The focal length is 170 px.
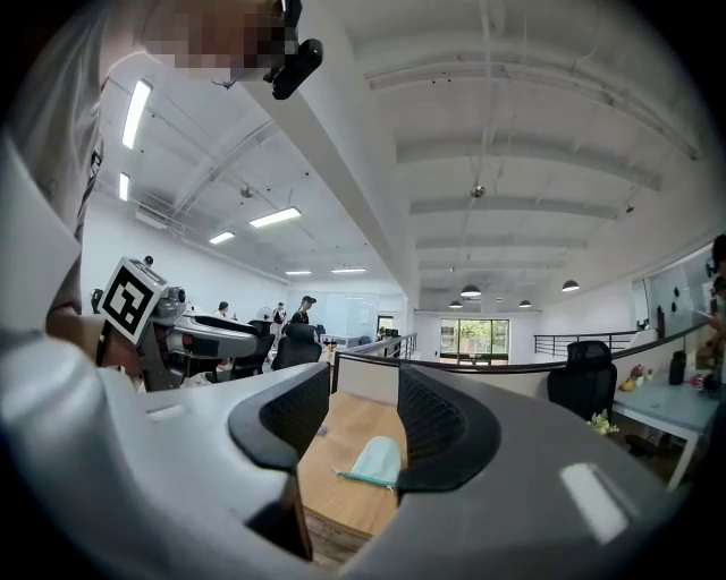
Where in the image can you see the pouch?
(377,463)

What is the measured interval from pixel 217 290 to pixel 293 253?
9.735 feet

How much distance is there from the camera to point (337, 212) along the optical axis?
382.6cm

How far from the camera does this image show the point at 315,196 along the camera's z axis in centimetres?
330.3

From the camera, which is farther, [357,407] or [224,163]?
[224,163]

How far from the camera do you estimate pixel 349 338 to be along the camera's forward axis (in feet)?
17.755

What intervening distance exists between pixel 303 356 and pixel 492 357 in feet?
23.345

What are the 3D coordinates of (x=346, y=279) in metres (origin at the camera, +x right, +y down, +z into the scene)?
(-0.630, -0.221, 6.674)

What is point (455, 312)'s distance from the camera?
20.912ft

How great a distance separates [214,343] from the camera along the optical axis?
0.483 feet

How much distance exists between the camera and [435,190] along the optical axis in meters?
2.952

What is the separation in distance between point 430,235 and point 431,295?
10.633ft

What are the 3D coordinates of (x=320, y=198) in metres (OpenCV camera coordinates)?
(-0.900, -1.842, 3.386)

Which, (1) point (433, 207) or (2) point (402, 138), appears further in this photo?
(1) point (433, 207)

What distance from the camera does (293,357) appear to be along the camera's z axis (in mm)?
1534

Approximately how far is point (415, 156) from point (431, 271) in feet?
14.501

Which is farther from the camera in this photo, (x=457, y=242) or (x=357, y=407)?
(x=457, y=242)

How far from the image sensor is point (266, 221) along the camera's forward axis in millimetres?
2783
